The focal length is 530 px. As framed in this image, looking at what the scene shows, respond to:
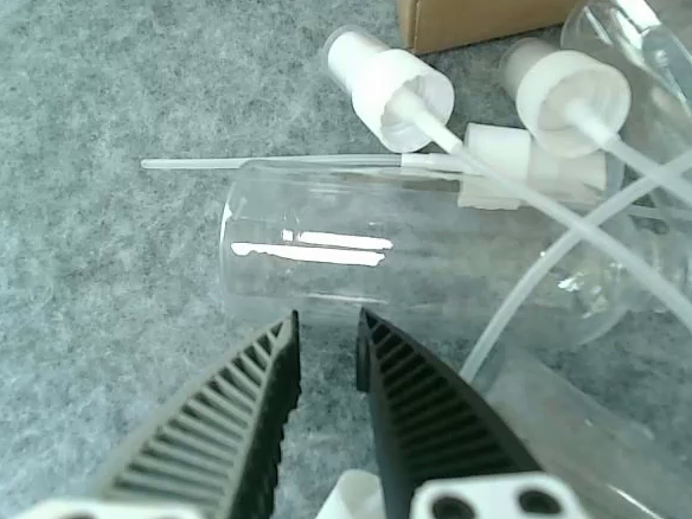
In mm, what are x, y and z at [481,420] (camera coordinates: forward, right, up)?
(95, 24, -29)

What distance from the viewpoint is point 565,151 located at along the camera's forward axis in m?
0.13

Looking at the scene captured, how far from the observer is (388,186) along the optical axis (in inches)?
5.74

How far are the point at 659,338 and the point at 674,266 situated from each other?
19 mm

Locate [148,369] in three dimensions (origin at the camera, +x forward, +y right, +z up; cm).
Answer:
(14.8, -5.5, -3.0)

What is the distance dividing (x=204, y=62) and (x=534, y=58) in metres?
0.10

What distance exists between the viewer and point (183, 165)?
161 millimetres

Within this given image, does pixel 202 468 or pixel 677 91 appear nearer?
pixel 202 468

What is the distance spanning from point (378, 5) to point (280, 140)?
0.170 ft

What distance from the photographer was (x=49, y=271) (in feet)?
0.52

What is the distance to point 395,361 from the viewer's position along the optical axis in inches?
4.47

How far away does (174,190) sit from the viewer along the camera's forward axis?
15.9 centimetres

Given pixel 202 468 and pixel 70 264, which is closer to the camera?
pixel 202 468

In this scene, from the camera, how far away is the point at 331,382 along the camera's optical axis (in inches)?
5.57

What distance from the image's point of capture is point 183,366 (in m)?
0.15

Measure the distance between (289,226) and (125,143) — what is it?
0.06m

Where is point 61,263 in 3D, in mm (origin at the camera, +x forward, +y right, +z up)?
(158, -83, -1)

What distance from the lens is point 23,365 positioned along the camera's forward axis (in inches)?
6.03

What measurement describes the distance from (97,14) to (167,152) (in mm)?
55

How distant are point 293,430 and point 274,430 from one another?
3.8 centimetres

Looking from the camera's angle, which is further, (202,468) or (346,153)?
(346,153)
